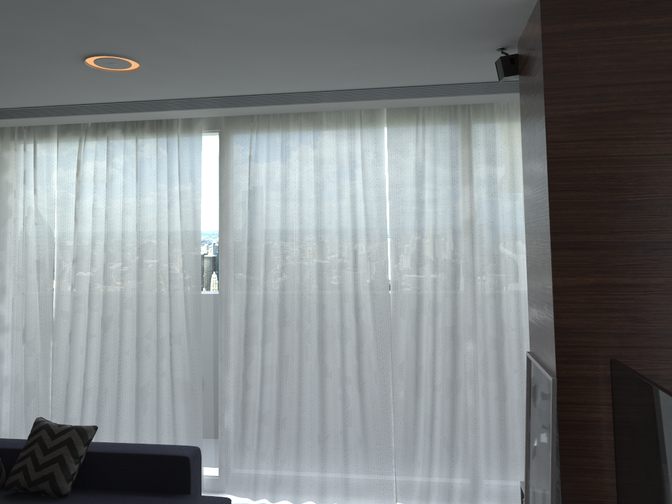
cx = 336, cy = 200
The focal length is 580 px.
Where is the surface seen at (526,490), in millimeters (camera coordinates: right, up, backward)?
(791, -1204, -2405)

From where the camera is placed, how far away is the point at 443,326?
3.72 metres

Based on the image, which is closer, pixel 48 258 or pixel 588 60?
pixel 588 60

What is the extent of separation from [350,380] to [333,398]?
6.5 inches

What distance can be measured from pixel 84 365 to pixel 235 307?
118 centimetres

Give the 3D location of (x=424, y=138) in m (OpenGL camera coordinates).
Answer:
(0.58, 0.40, -3.75)

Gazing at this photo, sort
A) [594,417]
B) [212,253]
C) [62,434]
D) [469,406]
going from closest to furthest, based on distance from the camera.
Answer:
[594,417] → [62,434] → [469,406] → [212,253]

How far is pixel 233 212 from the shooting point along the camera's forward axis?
12.9ft

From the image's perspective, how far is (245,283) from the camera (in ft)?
12.8

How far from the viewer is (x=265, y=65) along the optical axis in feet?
9.32

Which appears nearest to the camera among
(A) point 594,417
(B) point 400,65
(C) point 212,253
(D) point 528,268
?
(A) point 594,417

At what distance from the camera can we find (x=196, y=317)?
398 centimetres

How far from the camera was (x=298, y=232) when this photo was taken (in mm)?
3859

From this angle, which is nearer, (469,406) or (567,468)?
(567,468)

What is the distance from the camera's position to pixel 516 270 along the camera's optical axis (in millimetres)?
3630

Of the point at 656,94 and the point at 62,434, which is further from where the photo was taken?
the point at 62,434

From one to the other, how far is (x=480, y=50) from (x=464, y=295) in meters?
1.66

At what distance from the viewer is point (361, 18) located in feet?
7.46

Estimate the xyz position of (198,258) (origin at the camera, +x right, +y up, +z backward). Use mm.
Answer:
(-948, -404, -3998)

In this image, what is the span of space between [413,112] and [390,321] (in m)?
1.37

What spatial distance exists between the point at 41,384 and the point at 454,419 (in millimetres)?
2884

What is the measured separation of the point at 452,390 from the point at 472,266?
785 mm

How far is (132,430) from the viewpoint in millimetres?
4015
